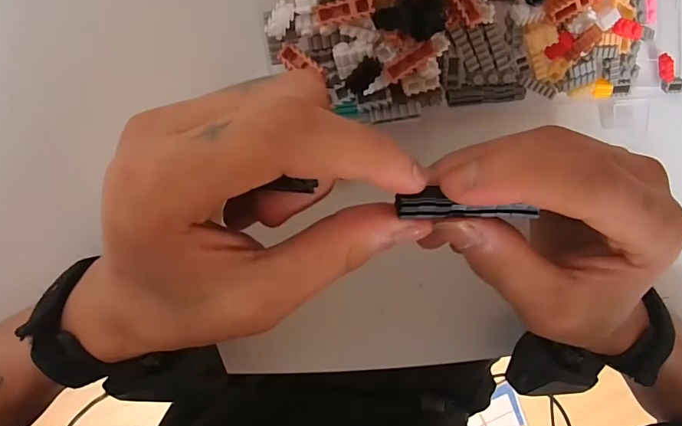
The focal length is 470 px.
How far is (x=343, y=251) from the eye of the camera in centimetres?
13.4

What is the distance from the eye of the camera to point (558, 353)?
21.6 cm

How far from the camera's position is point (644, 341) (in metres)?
0.19

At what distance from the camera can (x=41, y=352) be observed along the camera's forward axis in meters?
0.16

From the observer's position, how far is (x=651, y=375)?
0.19m

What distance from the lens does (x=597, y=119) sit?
208 millimetres

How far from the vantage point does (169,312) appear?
13.3cm

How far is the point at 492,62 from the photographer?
17.8 centimetres

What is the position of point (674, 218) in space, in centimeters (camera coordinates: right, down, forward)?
(10.7, 0.1, 12.2)

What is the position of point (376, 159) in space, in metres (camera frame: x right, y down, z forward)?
(0.008, -0.013, 0.113)

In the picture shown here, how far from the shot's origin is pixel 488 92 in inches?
7.40
